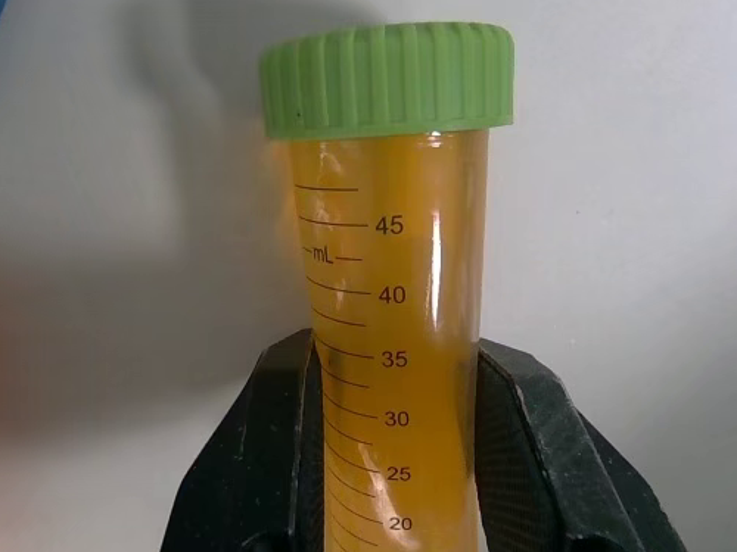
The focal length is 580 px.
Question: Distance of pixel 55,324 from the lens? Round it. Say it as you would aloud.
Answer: Ten centimetres

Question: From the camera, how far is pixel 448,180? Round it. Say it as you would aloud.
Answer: Eight centimetres

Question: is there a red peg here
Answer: No

